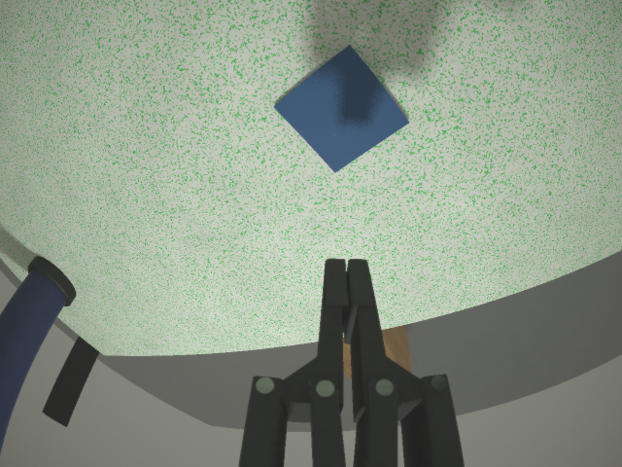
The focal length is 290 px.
Operator: how much further is the spot at pixel (462,207) than the spot at pixel (273,116) from the cam
(Unit: cm)
Robot: 2.6cm.
Operator: how much further is the spot at pixel (613,241) than the spot at pixel (595,169) from the cam
(Unit: cm)
Robot: 3.8cm.
Operator: How much farther into the scene does the spot at pixel (462,248) lie than the tile located at (342,110), in cm?
Robot: 5.9cm.
Operator: I want to know how far the spot at pixel (25,128) is from the camera. (Unit: cm)
Robot: 16.9cm.
Operator: Could you work out the distance between the spot at pixel (613,241) and the tile located at (342,110), in cm?
Robot: 30.7cm.
Operator: how far between the spot at pixel (462,207) and the spot at pixel (595,169)
(Unit: cm)
Robot: 12.7cm.
Operator: Need depth of the spot at pixel (156,233) from the camera. (Unit: cm)
Robot: 23.3cm.
